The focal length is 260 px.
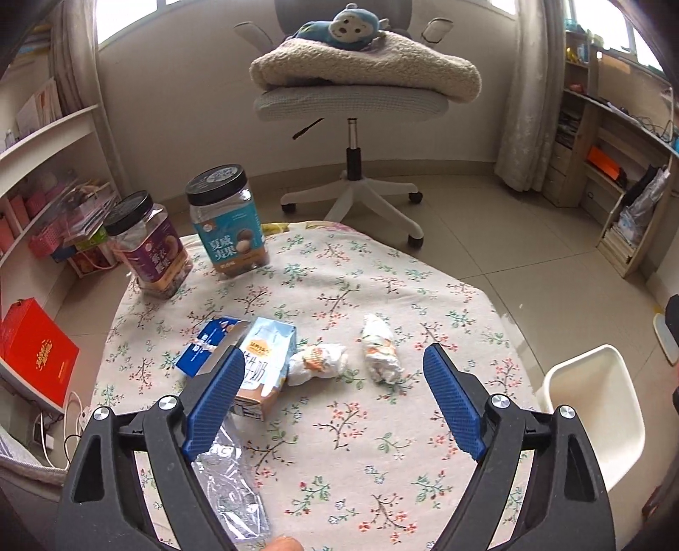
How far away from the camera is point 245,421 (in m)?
0.25

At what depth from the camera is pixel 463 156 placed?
3.997 ft

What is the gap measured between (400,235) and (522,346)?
539mm

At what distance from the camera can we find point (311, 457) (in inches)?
8.54

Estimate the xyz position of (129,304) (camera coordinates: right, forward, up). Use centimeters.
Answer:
(-38.2, 37.7, -4.4)

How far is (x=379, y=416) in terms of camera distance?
0.24 m

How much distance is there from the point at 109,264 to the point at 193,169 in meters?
0.62

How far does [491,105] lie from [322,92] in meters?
1.16

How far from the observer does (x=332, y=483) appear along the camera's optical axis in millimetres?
196

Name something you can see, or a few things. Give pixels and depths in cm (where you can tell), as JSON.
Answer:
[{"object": "blue box", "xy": [208, 346], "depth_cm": 28.2}, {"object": "pale-blue milk carton", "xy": [265, 363], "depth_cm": 25.3}, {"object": "office chair", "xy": [352, 101], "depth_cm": 47.1}, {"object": "floral tablecloth", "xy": [382, 296], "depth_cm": 35.8}, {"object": "red box", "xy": [37, 357]}]

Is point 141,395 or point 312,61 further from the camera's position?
point 312,61

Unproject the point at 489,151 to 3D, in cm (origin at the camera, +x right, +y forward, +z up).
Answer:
(90.0, 119.2, 75.5)

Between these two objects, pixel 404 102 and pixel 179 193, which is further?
pixel 179 193

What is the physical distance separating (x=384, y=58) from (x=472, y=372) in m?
0.61

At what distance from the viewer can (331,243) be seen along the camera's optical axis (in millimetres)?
450

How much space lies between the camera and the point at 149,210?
12.15 inches

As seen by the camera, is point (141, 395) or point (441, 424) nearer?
point (441, 424)

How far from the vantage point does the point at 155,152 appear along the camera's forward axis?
92.8 centimetres
